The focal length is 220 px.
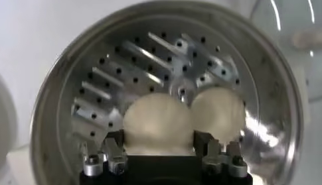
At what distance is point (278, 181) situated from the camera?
267 mm

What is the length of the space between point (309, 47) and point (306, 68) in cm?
4.4

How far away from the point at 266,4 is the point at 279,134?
0.30 m

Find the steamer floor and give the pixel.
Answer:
(126,68)

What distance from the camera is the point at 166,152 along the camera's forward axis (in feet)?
0.69

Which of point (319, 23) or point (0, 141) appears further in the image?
point (319, 23)

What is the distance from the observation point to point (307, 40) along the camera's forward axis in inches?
18.68

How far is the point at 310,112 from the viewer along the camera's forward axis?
520 millimetres

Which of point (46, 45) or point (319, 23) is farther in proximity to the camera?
point (319, 23)

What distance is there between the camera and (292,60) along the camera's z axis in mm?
485

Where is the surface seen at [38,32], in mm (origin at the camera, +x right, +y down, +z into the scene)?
(-221, -109, 374)

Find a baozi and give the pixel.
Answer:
(158, 123)

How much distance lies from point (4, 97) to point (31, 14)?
160 millimetres

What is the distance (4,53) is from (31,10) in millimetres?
90

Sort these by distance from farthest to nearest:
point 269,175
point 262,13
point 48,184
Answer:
point 262,13
point 269,175
point 48,184

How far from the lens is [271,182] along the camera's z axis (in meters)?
0.27

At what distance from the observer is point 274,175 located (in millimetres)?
273

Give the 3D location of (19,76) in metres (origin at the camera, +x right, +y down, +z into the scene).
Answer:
(-0.260, -0.029, 0.381)

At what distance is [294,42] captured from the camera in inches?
18.82
